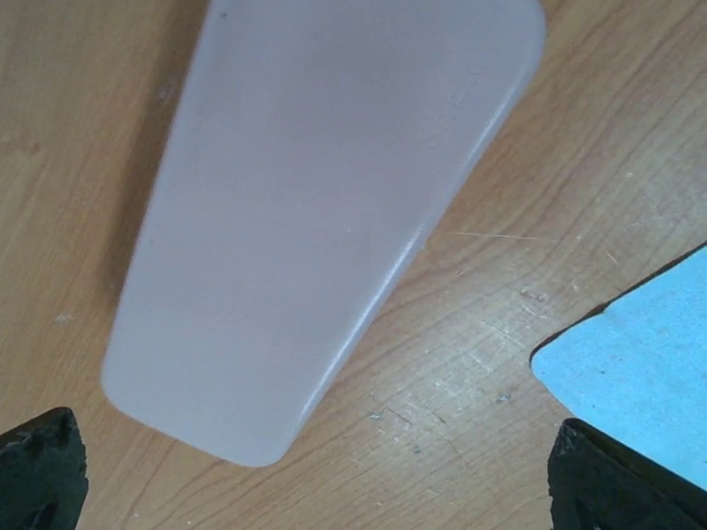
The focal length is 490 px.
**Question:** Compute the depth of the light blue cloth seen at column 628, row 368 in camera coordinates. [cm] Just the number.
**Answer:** 15.9

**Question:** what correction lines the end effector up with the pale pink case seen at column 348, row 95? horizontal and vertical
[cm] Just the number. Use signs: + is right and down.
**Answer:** (0.6, -5.7)

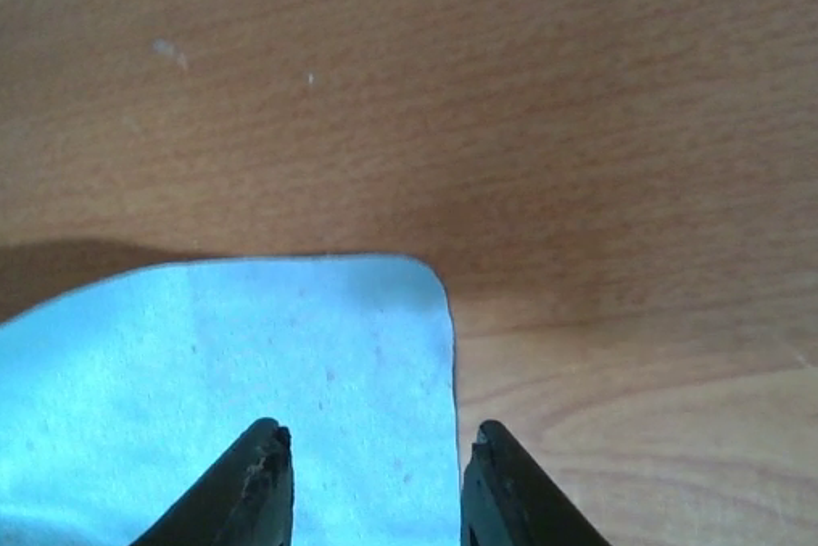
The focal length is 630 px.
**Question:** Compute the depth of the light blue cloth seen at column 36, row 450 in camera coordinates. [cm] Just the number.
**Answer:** 15.0

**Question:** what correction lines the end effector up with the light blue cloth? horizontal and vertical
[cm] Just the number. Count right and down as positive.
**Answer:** (-8.2, 4.4)

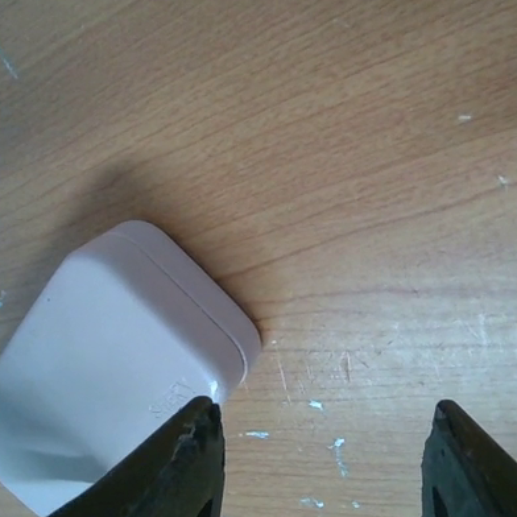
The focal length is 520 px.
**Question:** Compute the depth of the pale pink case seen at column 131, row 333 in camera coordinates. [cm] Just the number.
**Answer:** 16.1

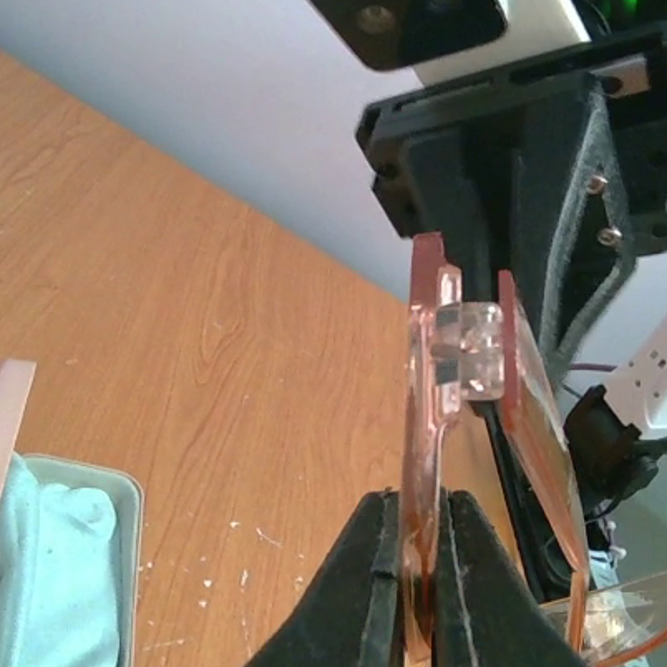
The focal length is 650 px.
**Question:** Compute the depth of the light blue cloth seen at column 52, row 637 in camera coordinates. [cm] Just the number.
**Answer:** 27.1

